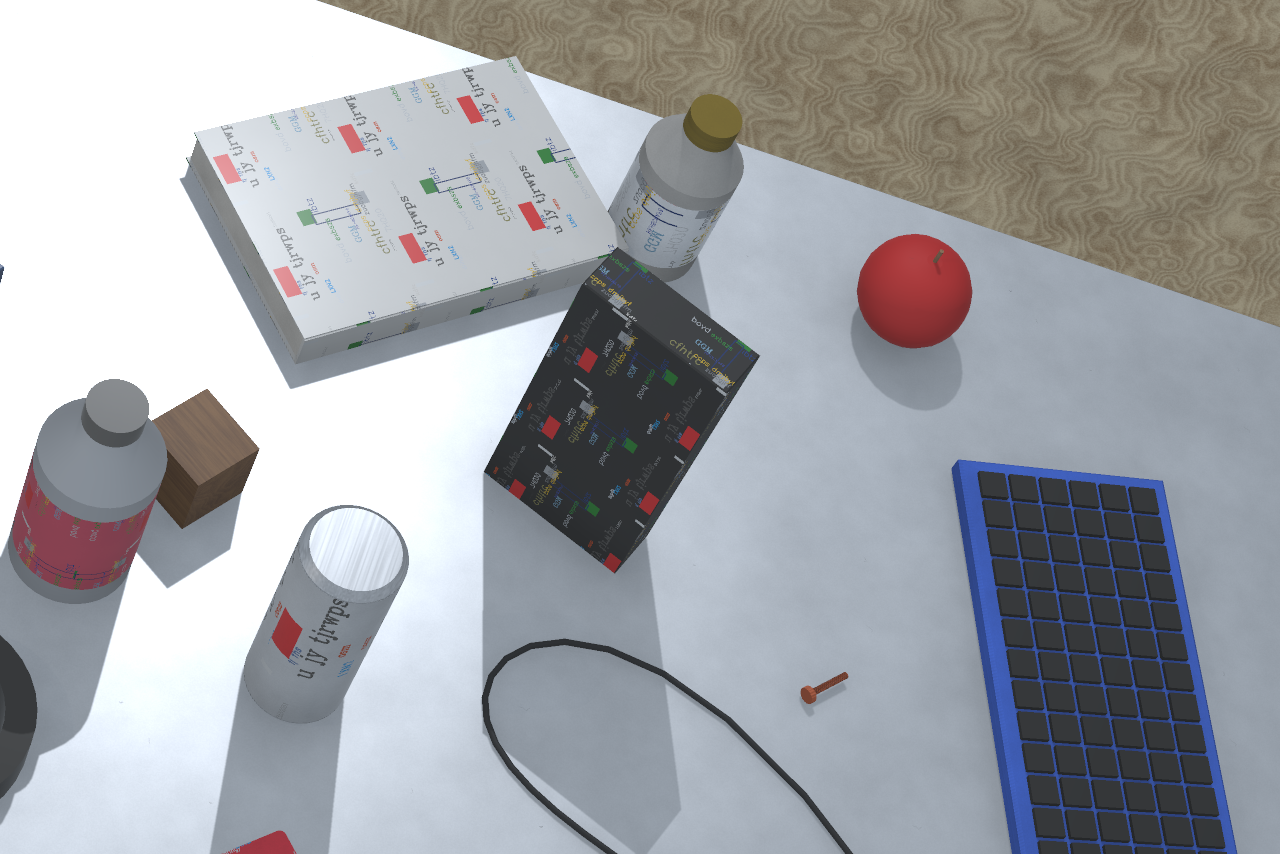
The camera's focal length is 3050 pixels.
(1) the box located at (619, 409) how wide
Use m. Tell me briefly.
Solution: Around 0.09 metres, I'd say.
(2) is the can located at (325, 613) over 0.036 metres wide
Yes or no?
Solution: yes
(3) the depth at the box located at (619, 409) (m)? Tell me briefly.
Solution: Depth: 1.54 metres.
